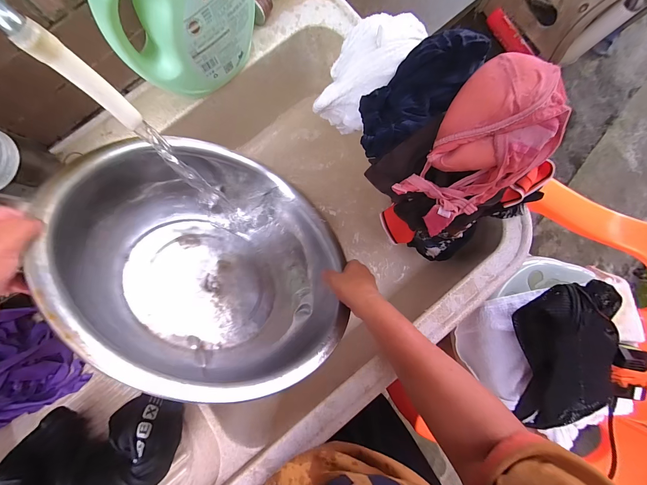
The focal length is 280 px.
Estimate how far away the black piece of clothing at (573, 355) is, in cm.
39.9
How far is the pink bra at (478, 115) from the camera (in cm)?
33.4
